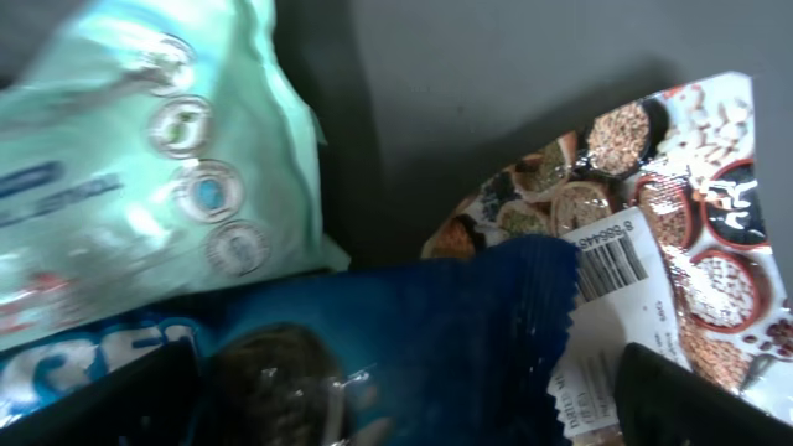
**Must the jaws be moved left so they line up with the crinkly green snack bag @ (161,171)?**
Yes

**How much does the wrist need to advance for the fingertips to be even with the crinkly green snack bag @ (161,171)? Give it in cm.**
1.8

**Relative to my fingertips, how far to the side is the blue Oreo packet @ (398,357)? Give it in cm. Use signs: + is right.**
0.1

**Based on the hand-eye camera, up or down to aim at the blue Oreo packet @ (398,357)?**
up

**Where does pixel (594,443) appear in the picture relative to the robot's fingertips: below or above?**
Below

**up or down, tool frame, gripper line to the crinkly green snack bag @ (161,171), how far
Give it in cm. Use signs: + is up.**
4.2

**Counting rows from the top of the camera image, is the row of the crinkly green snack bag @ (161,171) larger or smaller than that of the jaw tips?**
Smaller

